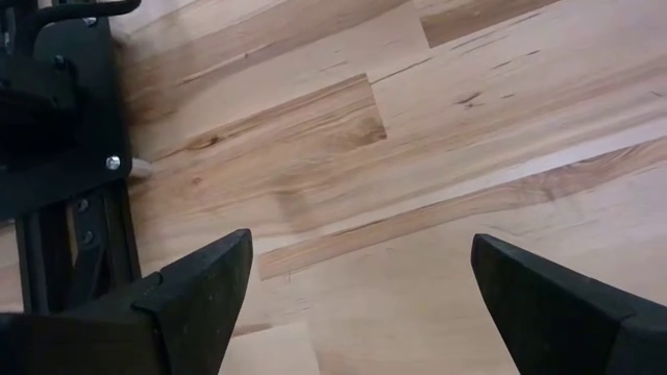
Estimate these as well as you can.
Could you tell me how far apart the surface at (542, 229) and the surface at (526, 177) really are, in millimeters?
28 mm

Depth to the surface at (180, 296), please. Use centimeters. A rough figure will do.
7 cm

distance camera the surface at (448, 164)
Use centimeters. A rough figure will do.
19 cm

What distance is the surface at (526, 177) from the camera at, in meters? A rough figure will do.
0.18 m

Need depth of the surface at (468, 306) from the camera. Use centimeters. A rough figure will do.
18 cm

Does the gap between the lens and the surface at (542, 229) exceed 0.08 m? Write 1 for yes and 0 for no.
1

